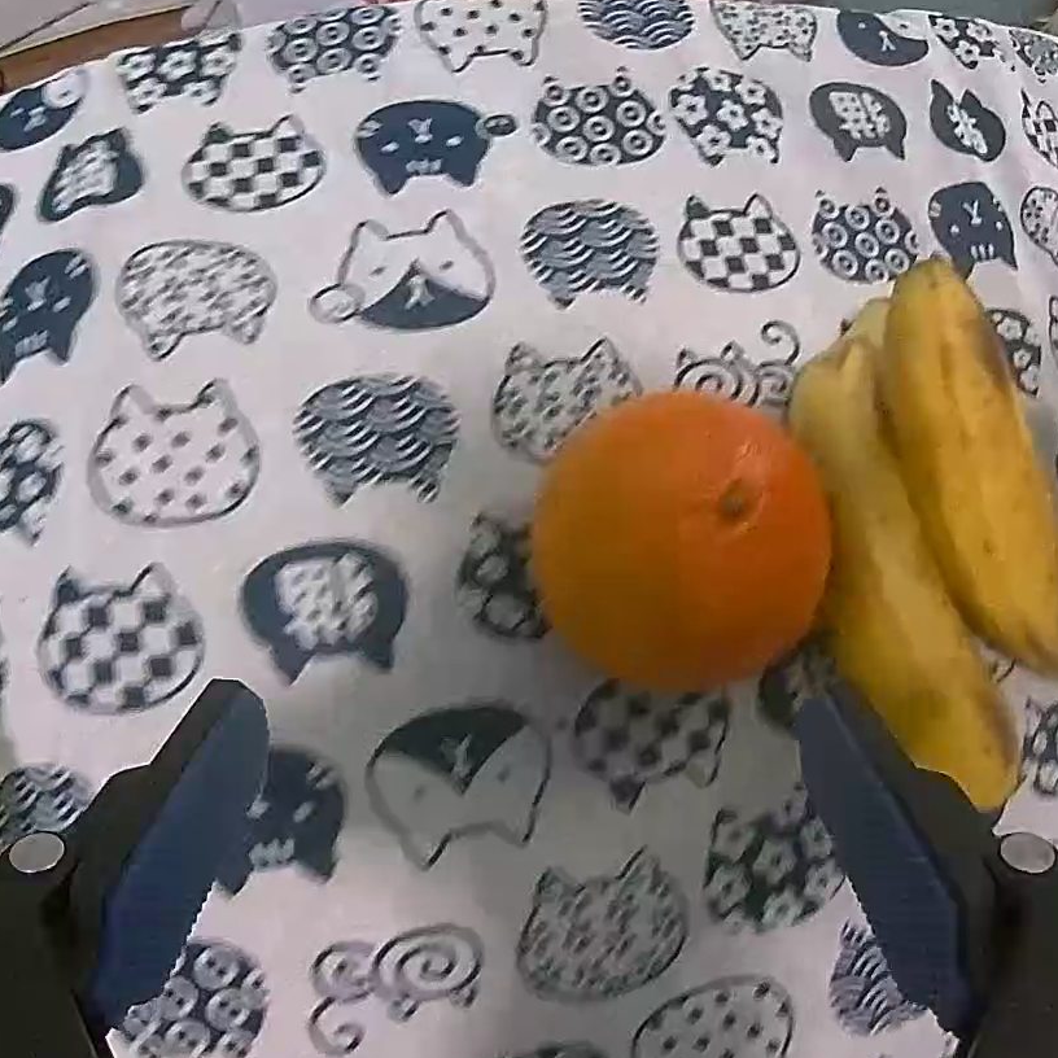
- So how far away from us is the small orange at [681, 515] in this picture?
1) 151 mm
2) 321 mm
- 1
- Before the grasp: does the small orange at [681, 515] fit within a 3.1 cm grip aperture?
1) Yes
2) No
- 2
